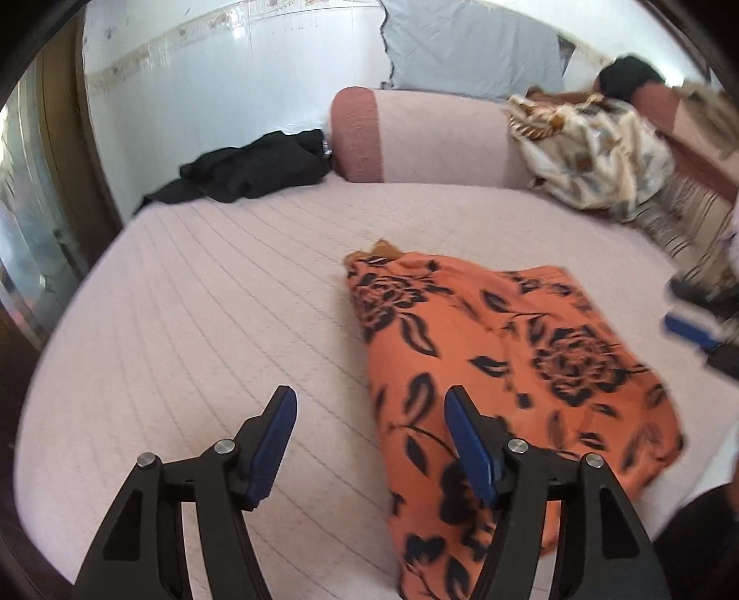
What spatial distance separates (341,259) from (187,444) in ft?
0.82

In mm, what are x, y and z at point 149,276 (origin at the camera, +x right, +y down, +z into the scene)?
(-311, -58, 311)

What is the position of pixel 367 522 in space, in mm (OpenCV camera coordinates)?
(-1, 125, 139)

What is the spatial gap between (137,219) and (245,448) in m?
0.67

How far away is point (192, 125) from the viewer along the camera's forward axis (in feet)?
2.01

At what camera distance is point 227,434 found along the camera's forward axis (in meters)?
0.18

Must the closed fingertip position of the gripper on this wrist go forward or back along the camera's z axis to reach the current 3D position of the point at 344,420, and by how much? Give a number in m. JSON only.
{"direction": "forward", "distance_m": 0.059}

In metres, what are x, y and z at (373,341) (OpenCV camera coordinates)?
(0.003, 0.014, 0.168)

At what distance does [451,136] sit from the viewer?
49.7 cm

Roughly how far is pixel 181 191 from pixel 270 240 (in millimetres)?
335

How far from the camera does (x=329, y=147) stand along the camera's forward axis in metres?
0.53

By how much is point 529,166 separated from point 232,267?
626mm

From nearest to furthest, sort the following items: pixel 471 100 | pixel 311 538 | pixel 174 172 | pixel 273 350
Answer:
pixel 311 538
pixel 273 350
pixel 471 100
pixel 174 172

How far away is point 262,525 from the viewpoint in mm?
131

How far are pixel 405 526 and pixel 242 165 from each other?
1.788 feet

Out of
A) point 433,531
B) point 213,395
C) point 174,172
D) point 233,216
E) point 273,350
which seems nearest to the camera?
point 433,531

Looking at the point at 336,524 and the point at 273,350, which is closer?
the point at 336,524

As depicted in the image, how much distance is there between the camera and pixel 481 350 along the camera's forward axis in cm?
15.8

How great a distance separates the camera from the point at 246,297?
0.28 metres

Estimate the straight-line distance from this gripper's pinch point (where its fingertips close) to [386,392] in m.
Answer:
0.01

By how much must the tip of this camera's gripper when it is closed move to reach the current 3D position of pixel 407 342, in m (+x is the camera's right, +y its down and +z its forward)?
(0.022, -0.021, 0.025)

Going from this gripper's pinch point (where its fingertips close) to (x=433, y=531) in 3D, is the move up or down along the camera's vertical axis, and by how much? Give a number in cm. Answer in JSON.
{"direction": "down", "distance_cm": 5.2}

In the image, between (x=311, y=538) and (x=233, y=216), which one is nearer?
(x=311, y=538)

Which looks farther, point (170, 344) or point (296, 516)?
point (170, 344)

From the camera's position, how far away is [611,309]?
27.1 centimetres

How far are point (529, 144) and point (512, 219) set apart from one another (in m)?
0.25

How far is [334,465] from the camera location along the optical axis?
16.6 centimetres
